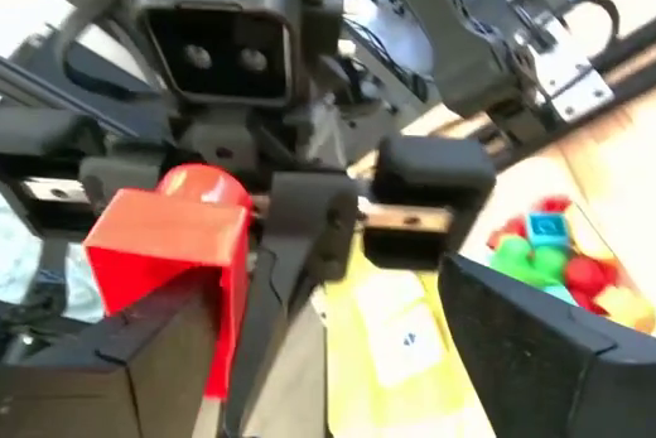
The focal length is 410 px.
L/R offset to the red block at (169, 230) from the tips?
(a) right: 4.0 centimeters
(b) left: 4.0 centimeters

b

